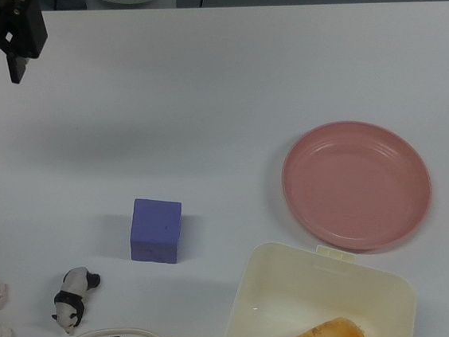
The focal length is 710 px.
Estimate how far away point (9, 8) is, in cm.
59.5
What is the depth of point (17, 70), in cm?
67.4
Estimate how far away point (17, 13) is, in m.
0.599
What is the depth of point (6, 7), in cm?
60.6
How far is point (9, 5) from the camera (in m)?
0.603
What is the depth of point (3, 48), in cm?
64.2
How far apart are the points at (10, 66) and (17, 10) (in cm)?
7.8
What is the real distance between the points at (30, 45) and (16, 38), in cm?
2.6
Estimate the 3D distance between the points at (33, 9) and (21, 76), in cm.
7.9
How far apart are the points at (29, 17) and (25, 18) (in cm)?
1.5
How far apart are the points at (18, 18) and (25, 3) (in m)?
0.014
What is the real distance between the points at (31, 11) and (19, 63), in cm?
6.0
